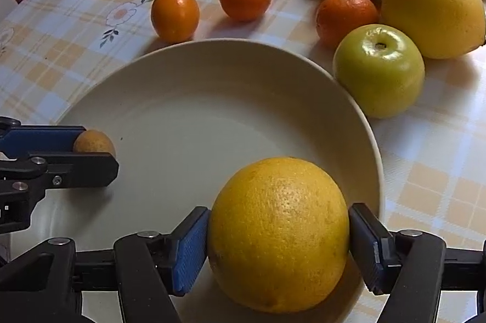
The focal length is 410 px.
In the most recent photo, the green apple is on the right.
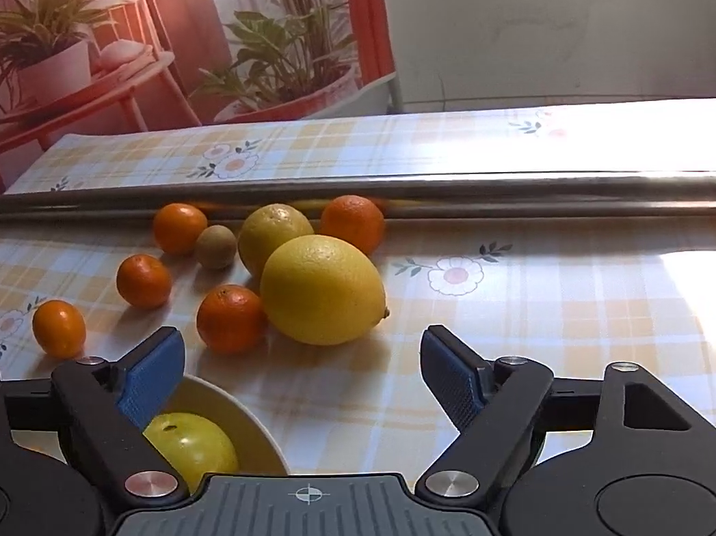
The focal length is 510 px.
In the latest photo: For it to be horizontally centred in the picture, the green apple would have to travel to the right.
